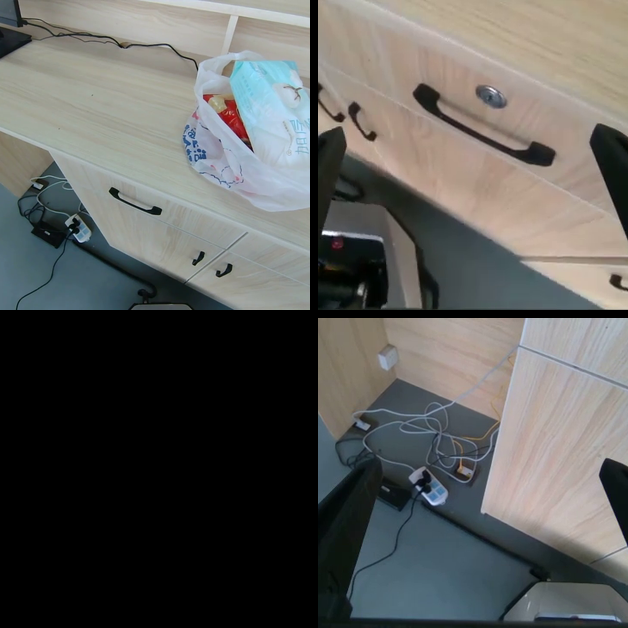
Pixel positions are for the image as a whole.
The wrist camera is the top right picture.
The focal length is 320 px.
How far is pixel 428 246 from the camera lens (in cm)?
102.5

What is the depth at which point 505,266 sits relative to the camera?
1.049m

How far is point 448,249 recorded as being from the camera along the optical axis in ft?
3.383

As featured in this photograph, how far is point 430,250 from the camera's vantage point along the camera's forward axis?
3.370 feet

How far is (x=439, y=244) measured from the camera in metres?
1.030
